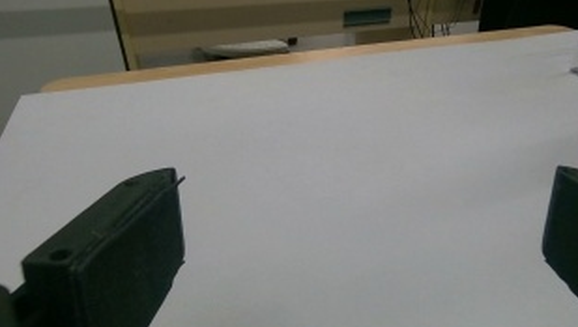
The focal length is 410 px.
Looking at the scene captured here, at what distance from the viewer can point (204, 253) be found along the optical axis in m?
0.221

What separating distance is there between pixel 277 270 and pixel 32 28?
4.510 ft

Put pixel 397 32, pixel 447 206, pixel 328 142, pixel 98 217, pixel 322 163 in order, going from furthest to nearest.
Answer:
1. pixel 397 32
2. pixel 328 142
3. pixel 322 163
4. pixel 447 206
5. pixel 98 217

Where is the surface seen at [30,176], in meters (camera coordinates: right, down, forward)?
(-0.173, 0.009, 0.286)

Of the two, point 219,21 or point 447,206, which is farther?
point 219,21

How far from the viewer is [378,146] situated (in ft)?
1.011

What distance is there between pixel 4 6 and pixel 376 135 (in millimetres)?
1322

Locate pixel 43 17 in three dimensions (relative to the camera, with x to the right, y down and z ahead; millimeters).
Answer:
(-726, -435, 1256)

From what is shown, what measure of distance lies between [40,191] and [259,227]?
147mm

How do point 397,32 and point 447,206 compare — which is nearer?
point 447,206

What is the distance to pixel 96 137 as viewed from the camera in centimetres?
33.0

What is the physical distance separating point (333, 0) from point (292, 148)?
137.1 centimetres

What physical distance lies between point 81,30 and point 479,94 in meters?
1.288

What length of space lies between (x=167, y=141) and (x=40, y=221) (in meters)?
0.104

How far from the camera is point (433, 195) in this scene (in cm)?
25.6

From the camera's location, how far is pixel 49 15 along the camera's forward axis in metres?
1.258

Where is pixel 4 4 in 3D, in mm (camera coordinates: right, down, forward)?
(-807, -455, 1211)

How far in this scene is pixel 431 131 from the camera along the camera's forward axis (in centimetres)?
32.7

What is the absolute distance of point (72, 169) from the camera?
29.2 cm

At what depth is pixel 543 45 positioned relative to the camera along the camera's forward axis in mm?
519

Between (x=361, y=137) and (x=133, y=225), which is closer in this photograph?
(x=133, y=225)

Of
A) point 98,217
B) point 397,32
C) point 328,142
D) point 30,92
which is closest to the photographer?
point 98,217

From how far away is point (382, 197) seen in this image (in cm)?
25.7
